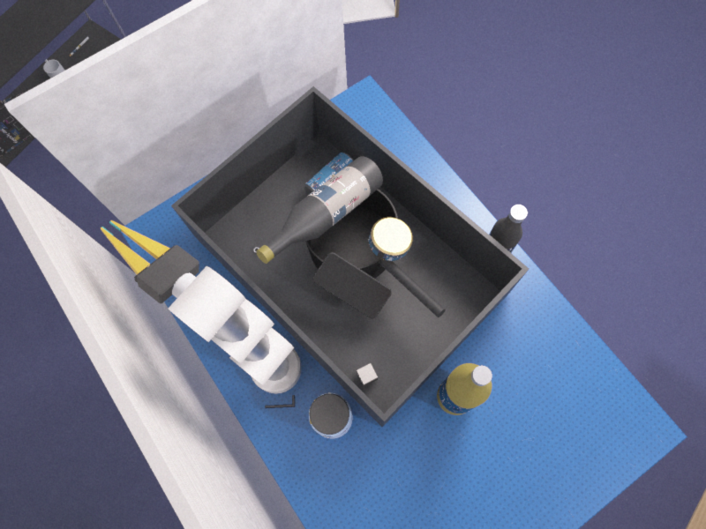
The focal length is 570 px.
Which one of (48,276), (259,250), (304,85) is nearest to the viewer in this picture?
(48,276)

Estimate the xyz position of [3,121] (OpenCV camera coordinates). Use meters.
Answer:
(-1.337, -0.549, 2.198)

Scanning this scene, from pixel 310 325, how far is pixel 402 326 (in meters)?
0.201

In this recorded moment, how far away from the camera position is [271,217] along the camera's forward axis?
52.40 inches

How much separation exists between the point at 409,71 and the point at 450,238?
136.7 cm

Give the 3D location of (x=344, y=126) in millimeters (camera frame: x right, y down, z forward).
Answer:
(-18, -302, 1254)

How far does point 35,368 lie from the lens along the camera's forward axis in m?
2.029

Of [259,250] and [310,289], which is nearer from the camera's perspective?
[259,250]

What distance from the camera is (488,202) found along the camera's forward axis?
2194 mm

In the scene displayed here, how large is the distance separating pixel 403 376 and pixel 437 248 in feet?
0.979

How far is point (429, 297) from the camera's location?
3.658 feet

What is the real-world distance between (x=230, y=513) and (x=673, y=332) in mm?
1710

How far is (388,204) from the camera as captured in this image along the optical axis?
4.013 feet

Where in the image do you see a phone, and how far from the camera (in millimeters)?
[352, 285], 1160 millimeters

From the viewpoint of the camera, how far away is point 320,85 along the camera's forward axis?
159.7 centimetres

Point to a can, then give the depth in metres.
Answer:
(390,239), 1.135 metres

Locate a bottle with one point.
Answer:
[465, 389]

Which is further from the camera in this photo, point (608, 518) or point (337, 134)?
point (608, 518)

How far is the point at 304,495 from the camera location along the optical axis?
1.134 m

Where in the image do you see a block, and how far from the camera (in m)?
(367, 375), 1.173 m

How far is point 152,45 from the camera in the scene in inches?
44.75
